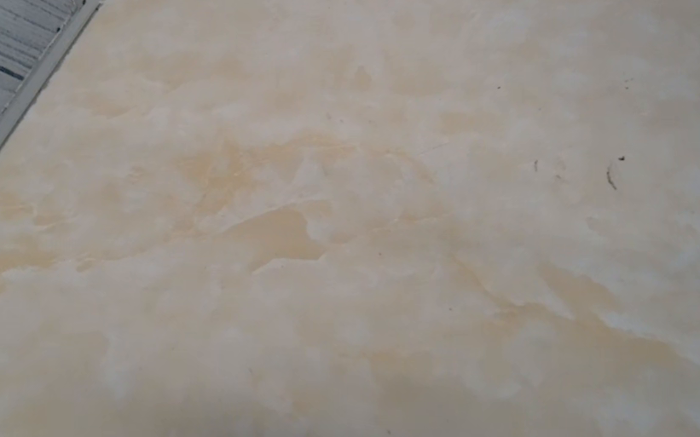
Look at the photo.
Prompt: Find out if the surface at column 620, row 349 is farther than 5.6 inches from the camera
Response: Yes.

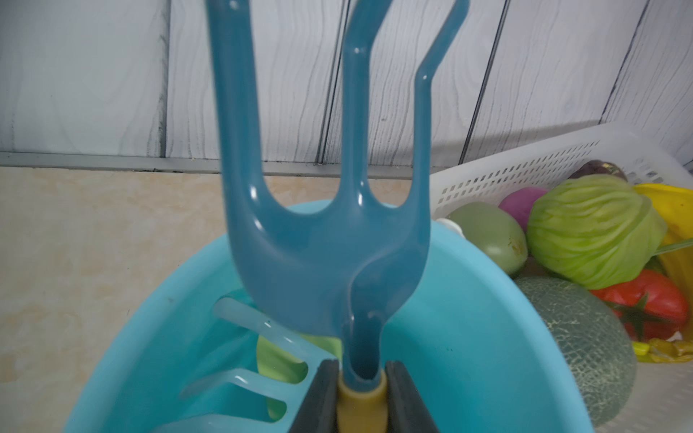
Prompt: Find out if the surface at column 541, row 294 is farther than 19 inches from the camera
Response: No.

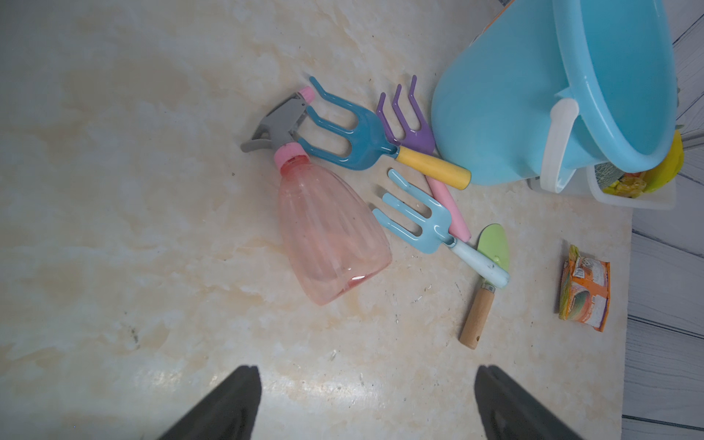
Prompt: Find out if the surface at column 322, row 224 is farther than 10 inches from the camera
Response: No.

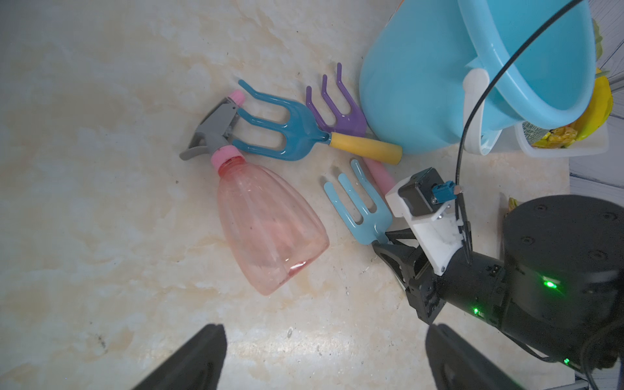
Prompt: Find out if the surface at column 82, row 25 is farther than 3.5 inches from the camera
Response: Yes.

